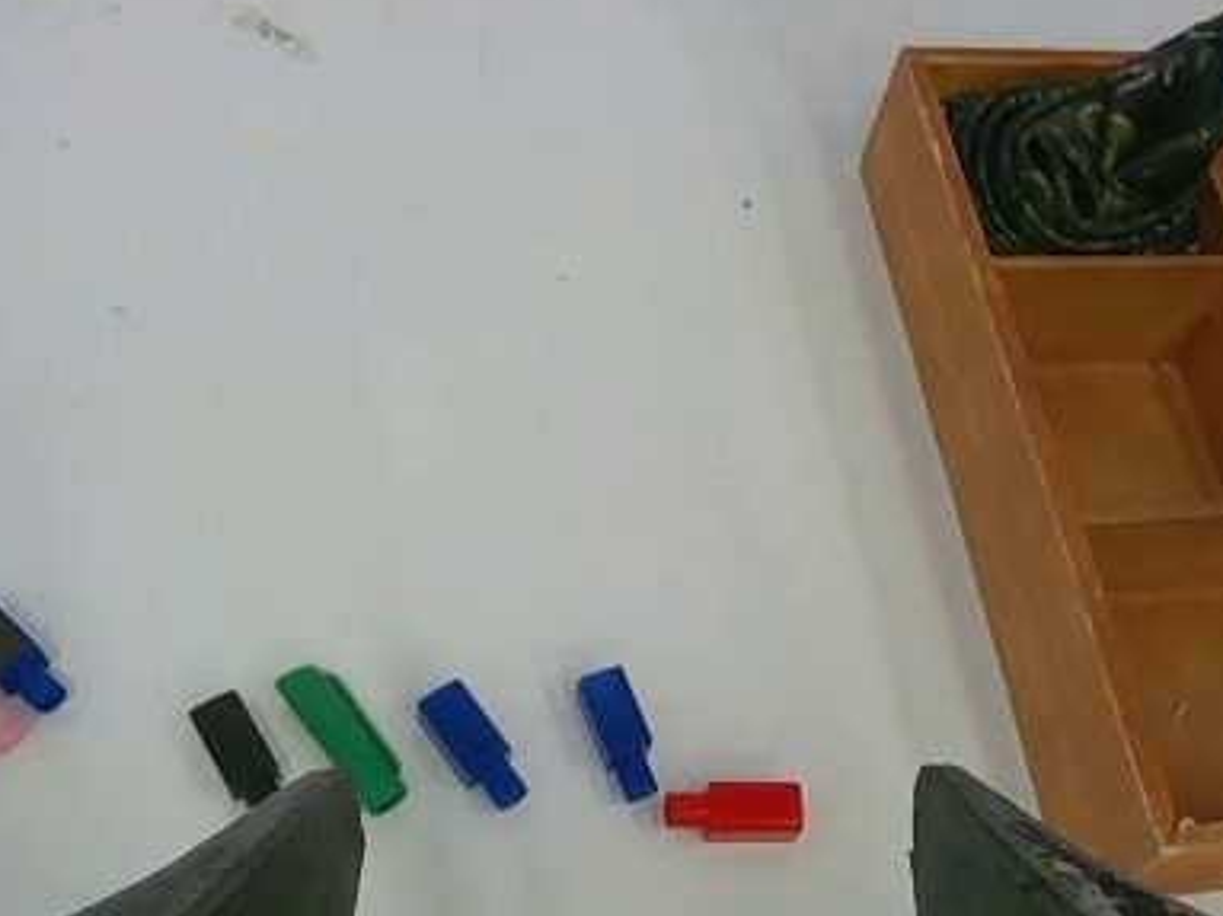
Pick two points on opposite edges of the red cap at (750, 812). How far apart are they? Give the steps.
Actual span ≈ 3.4 cm
Endpoints: (665, 812), (803, 812)
Apparent span = 803 − 665 = 138 px
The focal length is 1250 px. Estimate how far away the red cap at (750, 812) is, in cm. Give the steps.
Distance from the camera = focal length × actual span ÷ apparent span = 1250 × 3.4 ÷ 138 = 30.8 cm
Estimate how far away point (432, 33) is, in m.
0.427
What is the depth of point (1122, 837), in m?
0.292
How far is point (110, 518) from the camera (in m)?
0.330
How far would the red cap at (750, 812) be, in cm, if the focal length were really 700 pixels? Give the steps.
Distance from the camera = focal length × actual span ÷ apparent span = 700 × 3.4 ÷ 138 = 17.2 cm
